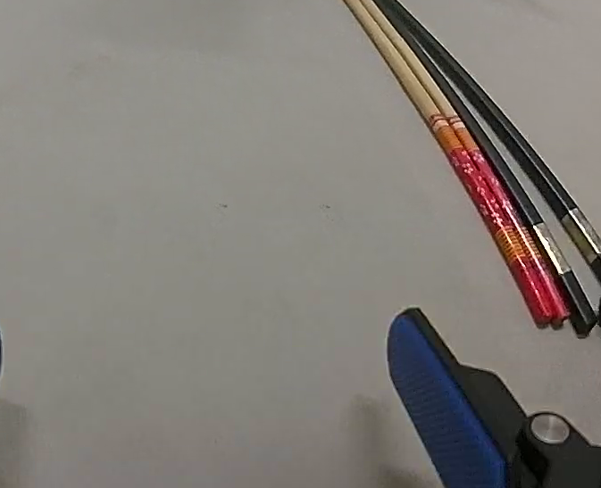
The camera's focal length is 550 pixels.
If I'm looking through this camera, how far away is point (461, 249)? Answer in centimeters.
Around 17.5 centimeters
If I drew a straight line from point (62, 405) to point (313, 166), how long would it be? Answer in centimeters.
Around 11.1 centimeters
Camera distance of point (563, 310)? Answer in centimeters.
Around 16.2 centimeters
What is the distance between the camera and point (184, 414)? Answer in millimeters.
Around 132 millimeters
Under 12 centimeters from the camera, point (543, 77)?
Nope
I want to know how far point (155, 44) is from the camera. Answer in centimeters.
Around 21.3 centimeters
